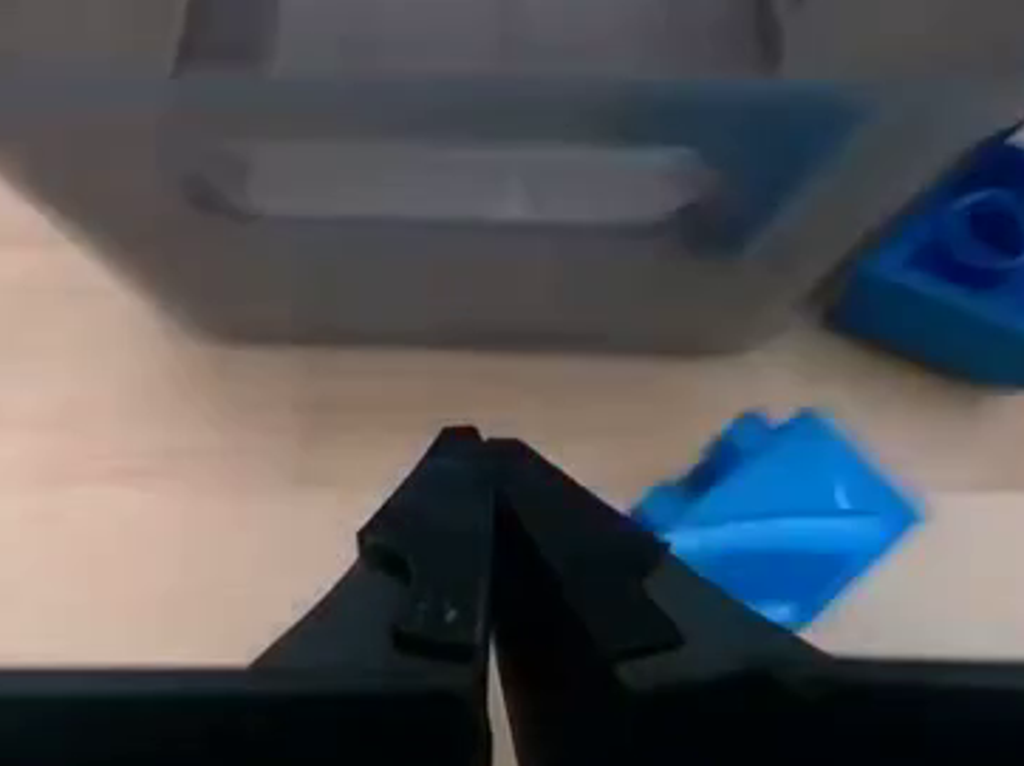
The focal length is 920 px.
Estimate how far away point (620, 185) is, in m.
0.102
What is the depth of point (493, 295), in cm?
13.6
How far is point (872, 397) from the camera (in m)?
0.151
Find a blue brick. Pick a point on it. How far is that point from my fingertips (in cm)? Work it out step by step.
Where the fingertips would meet: pixel (475, 487), depth ~ 11.0 cm
Blue brick: pixel (977, 292), depth ~ 14.0 cm
Forward = object depth - fingertip depth = 14.0 - 11.0 = 3.0 cm
Right of the fingertips ~ 8.0 cm
Down from the fingertips ~ -2.4 cm
Straight-line distance = sqrt(forward**2 + right**2 + down**2) = sqrt(3.0**2 + 8.0**2 + (-2.4)**2) = 8.9 cm
